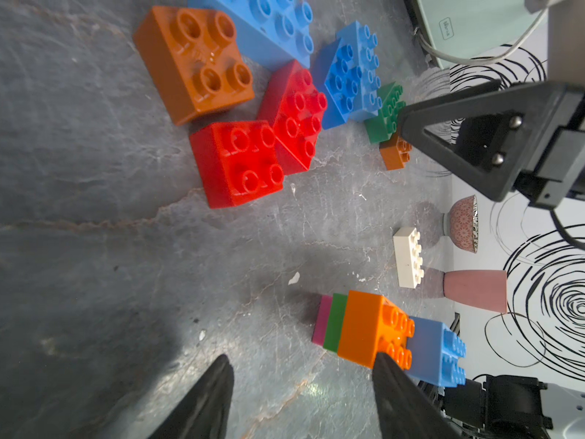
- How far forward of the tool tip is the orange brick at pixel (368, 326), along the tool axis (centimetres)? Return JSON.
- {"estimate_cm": 2.5}
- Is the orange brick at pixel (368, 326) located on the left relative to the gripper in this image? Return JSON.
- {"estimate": false}
